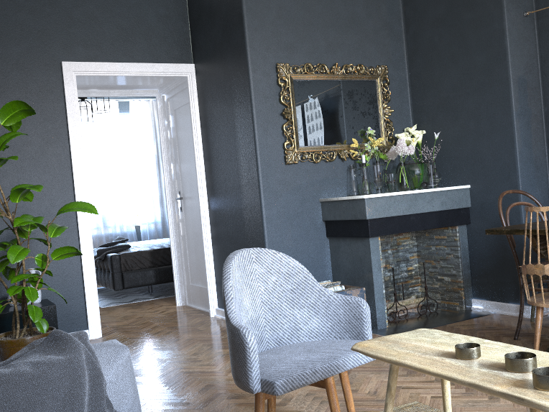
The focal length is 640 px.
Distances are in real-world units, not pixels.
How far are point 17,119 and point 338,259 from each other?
8.12 feet

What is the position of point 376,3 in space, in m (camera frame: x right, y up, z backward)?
(0.85, 1.69, -5.31)

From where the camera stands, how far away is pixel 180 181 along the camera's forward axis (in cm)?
644

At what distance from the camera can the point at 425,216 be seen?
15.5ft

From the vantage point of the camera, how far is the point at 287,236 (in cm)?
486

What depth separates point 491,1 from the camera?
15.0 feet

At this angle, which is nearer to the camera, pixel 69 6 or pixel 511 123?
pixel 511 123

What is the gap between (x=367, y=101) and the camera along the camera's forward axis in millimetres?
5212

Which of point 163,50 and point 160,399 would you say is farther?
point 163,50

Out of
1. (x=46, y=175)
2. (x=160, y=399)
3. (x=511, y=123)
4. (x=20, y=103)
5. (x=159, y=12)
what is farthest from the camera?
(x=159, y=12)

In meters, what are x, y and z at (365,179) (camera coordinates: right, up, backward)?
(0.71, 0.21, -4.96)

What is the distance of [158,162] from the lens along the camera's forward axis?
33.6 feet

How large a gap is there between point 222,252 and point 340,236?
1208 millimetres

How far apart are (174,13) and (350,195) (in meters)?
2.30

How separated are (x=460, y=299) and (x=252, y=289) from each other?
2.89 meters

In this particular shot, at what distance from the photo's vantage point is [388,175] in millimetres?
5059

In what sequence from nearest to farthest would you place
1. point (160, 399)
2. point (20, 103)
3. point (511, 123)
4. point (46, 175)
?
point (160, 399) < point (20, 103) < point (511, 123) < point (46, 175)

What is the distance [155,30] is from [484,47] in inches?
110

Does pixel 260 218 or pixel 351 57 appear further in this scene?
pixel 351 57

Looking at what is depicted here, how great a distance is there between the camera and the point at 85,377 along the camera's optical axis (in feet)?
4.80

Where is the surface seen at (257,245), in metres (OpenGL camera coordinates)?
(-0.13, -0.30, -4.89)

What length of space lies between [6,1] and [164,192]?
5.38 m

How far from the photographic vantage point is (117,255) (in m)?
7.12
